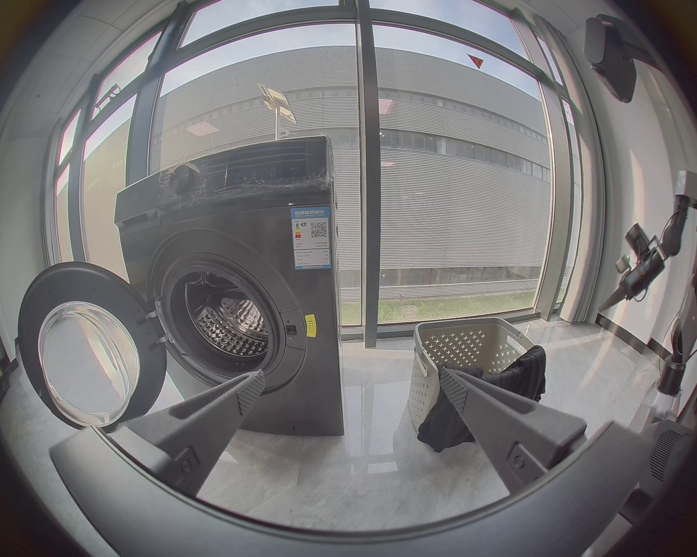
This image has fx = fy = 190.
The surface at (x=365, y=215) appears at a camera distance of 32.8 inches.
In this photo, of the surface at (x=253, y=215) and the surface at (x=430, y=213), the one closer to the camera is the surface at (x=253, y=215).
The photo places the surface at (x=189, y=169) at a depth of 10.5 inches.
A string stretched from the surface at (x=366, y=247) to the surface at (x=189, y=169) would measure 28.1 inches.
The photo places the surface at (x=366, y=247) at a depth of 33.7 inches.
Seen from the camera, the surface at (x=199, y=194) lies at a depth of 11.0 inches.
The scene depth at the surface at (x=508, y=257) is 41.7 inches.
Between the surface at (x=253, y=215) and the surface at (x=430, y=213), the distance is 36.5 inches.
